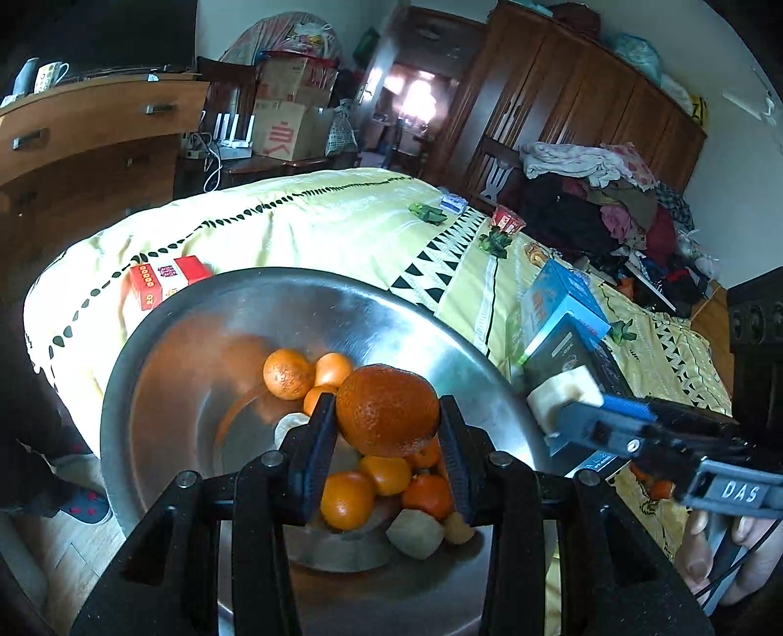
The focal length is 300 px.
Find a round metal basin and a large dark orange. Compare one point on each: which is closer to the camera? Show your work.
Round metal basin: at (162, 371), depth ≈ 13.2 cm
Large dark orange: at (386, 411), depth ≈ 10.2 cm
Depths: 10.2 < 13.2
Closer to the camera: large dark orange
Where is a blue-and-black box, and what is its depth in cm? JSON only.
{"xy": [562, 322], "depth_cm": 32.9}
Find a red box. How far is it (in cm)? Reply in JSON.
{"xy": [166, 281], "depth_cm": 23.3}
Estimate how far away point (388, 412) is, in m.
0.102
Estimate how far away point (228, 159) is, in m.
1.077
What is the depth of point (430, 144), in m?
2.021
